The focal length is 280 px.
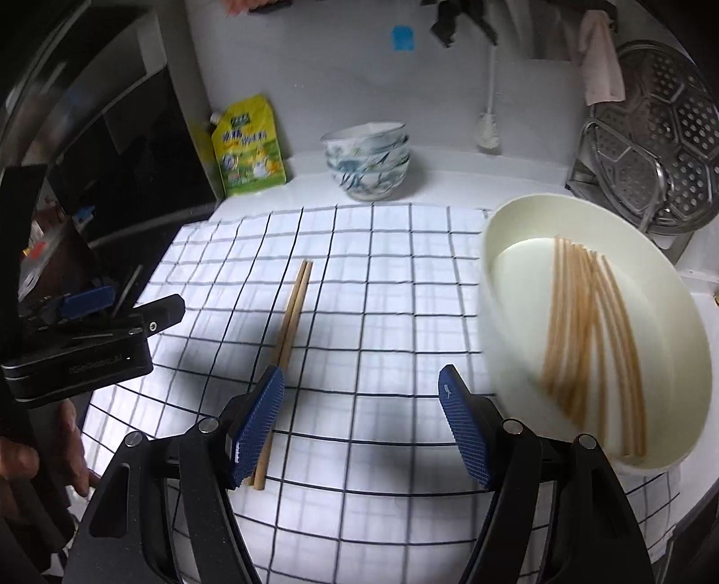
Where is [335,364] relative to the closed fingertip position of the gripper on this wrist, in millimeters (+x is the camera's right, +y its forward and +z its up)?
(-22, 98, -12)

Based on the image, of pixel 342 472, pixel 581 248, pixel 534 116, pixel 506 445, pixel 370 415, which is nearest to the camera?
pixel 506 445

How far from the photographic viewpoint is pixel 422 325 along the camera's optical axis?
9.55 inches

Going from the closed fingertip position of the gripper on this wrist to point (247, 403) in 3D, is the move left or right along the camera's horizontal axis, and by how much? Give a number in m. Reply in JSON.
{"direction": "left", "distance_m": 0.040}

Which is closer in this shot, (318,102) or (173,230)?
(318,102)

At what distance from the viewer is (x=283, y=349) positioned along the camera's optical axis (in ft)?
0.782

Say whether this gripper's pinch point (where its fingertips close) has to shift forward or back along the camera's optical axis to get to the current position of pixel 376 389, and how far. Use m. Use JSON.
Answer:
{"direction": "forward", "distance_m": 0.082}

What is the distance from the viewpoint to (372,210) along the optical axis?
12.94 inches

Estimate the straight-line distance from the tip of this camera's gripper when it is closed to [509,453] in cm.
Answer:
7.9

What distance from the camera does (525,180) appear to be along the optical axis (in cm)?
40.3

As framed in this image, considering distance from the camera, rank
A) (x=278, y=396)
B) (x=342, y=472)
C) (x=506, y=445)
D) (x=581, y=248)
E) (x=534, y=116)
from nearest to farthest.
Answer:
(x=506, y=445)
(x=278, y=396)
(x=342, y=472)
(x=581, y=248)
(x=534, y=116)

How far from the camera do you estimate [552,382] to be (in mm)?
168

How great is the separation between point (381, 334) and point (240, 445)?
0.599ft

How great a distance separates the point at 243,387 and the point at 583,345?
0.993ft

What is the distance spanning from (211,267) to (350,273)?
186 mm

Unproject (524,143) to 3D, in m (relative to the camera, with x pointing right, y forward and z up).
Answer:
(0.288, 0.360, 0.287)

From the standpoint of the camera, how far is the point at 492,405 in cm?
8.4

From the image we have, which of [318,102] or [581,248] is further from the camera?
[318,102]

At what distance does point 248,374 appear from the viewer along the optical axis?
0.227m

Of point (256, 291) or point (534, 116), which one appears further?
point (534, 116)

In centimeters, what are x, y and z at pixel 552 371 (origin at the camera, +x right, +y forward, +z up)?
(14.9, 17.4, -5.1)

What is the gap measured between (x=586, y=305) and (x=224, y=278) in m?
0.402

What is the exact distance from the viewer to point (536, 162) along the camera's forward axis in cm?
37.9

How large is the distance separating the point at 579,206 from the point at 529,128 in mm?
225

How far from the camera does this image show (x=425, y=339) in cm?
23.4

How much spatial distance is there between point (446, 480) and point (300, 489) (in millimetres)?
105

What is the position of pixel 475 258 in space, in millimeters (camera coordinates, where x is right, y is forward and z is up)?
(128, 289, 54)
